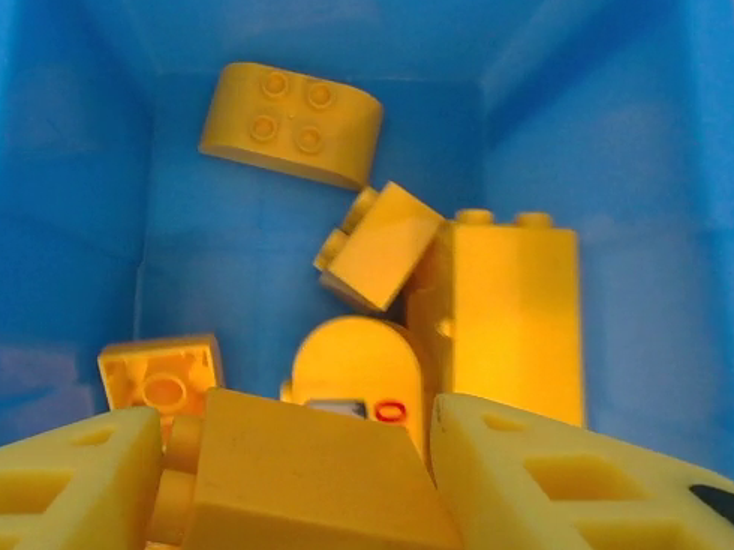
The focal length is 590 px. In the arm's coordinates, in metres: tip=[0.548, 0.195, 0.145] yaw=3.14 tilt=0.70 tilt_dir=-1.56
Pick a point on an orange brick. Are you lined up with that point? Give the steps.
Orange brick: at (316, 498)
Spot straight below the gripper: (294, 427)
Offset right in the picture ≈ 0.003 m
Offset up in the picture ≈ -0.006 m
Picture right, in the arm's axes = (cos(yaw), sin(yaw)) = (cos(3.14), sin(3.14)) = (-1.000, 0.002)
Picture up, in the arm's axes = (-sin(yaw), cos(yaw)) = (-0.002, -1.000)
Move = offset right × picture right + offset up × picture up = 0.003 × (-1.000, 0.002) + (-0.006) × (-0.002, -1.000) = (-0.003, 0.006) m
Target = tip + move = (0.548, 0.195) + (-0.003, 0.006) = (0.545, 0.201) m
Distance to move = √((-0.003)² + 0.006²) = 0.007 m
Lined up (within 0.02 m)? 0.007 < 0.02, so yes
